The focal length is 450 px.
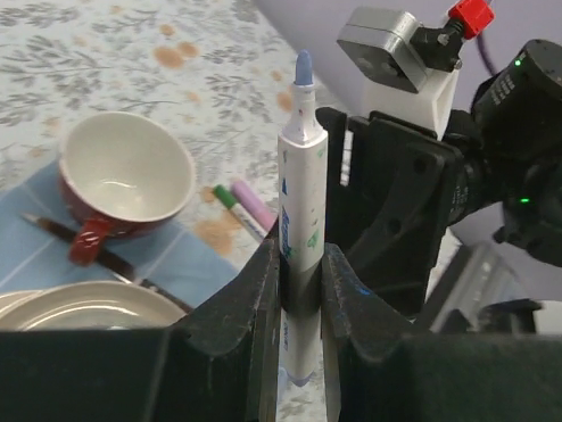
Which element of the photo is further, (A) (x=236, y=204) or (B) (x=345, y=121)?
(A) (x=236, y=204)

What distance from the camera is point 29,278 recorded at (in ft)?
1.21

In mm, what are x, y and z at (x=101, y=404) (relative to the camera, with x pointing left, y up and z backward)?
(12, -13, -32)

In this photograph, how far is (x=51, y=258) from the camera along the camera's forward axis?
38.6 cm

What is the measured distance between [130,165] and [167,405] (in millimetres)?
426

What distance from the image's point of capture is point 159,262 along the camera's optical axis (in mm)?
434

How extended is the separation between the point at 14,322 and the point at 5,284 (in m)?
0.04

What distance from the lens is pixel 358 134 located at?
26.7cm

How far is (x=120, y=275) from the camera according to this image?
0.41 m

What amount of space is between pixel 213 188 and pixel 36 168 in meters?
0.18

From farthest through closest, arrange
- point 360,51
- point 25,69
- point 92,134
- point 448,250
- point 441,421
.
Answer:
1. point 448,250
2. point 25,69
3. point 92,134
4. point 360,51
5. point 441,421

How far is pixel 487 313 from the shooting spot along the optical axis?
49.1 cm

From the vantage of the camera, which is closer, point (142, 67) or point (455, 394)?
point (455, 394)

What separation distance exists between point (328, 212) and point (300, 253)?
166 millimetres

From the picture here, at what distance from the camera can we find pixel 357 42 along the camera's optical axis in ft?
0.73

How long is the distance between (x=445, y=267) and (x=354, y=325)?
25.04 inches

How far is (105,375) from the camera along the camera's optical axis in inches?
1.30

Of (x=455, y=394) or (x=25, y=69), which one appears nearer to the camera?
(x=455, y=394)

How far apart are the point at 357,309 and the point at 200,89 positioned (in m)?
0.55

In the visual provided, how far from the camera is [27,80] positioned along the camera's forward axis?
46.4 centimetres

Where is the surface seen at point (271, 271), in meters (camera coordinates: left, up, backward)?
(0.002, -0.015, -0.114)

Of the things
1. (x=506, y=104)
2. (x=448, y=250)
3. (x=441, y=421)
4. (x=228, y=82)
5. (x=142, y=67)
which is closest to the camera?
(x=441, y=421)

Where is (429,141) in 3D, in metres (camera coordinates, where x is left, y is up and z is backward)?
(-0.076, 0.036, -0.224)
